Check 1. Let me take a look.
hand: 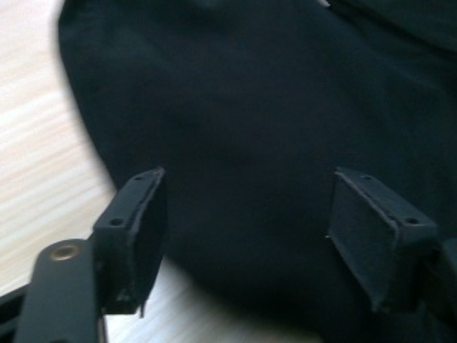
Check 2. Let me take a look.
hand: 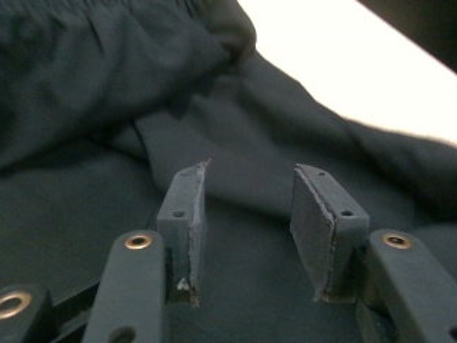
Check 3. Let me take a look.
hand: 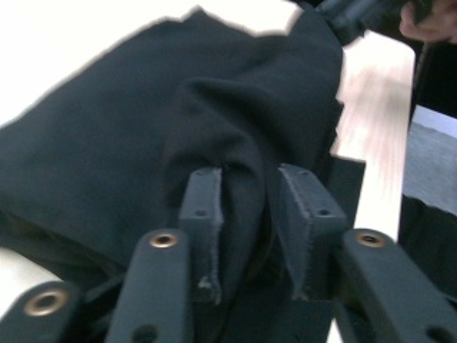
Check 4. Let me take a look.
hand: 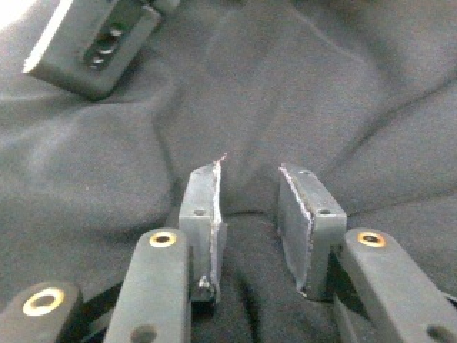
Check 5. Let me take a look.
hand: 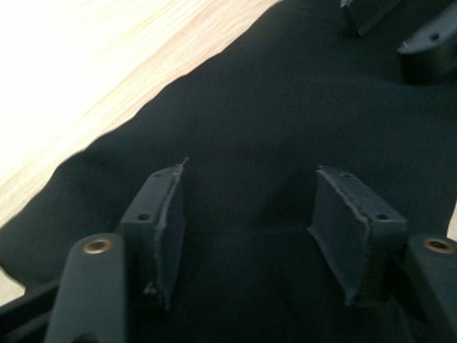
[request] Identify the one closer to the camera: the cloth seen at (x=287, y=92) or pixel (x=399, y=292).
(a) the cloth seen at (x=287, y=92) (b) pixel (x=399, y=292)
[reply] (b)
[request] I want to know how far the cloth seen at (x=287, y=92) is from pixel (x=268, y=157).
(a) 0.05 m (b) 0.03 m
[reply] (a)
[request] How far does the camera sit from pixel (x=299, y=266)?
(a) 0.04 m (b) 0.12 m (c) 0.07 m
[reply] (b)
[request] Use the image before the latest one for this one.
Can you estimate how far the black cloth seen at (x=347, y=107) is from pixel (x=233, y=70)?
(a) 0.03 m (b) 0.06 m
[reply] (b)
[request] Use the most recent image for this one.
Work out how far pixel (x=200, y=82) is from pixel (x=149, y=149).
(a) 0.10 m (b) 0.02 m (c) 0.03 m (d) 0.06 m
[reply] (d)
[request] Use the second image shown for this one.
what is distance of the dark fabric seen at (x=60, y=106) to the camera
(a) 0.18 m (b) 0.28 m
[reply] (a)
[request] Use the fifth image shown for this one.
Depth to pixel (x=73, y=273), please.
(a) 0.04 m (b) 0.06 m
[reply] (b)
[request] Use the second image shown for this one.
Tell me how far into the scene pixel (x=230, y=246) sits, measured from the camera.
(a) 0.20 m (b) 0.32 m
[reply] (a)
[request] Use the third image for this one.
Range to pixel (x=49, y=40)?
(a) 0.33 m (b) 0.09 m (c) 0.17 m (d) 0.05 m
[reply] (a)
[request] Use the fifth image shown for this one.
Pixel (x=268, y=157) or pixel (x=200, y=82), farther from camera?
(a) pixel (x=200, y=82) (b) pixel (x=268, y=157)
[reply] (a)
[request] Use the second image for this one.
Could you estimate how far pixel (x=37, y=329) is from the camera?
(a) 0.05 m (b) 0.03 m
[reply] (a)
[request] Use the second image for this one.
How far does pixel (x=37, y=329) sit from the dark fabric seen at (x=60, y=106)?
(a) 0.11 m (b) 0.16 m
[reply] (b)
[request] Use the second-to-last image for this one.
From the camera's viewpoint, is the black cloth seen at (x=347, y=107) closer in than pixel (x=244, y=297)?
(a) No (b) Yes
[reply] (a)
